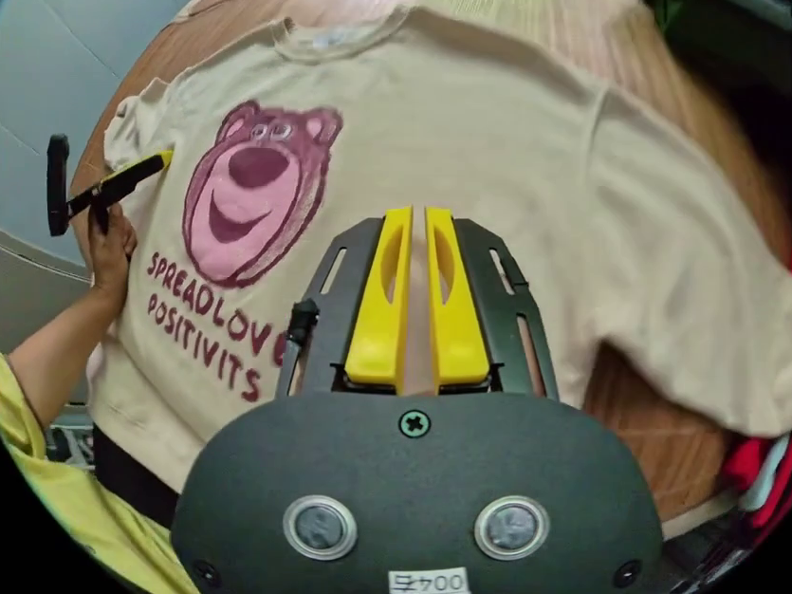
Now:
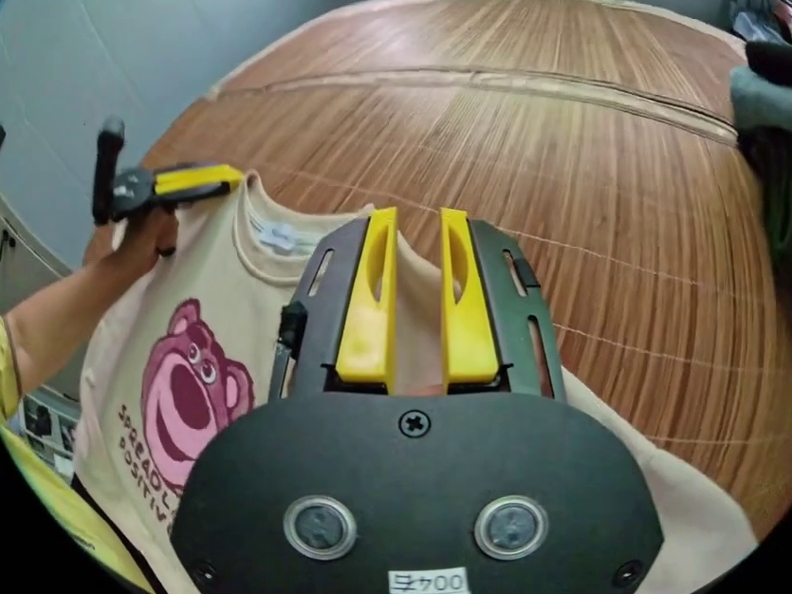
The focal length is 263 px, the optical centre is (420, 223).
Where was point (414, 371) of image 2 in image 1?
[459, 66]
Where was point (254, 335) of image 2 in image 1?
[328, 88]
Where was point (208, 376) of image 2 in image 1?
[281, 135]
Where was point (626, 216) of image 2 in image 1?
[559, 13]
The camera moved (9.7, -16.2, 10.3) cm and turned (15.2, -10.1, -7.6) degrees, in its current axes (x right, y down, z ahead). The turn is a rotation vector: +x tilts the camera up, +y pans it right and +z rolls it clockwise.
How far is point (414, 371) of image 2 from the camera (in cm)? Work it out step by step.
Match in image 1: (459, 66)
Lens distortion: too large to triangulate
Depth: about 13.8 cm
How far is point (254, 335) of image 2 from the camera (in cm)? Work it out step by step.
Match in image 1: (328, 88)
Lens distortion: too large to triangulate
Depth: about 17.1 cm
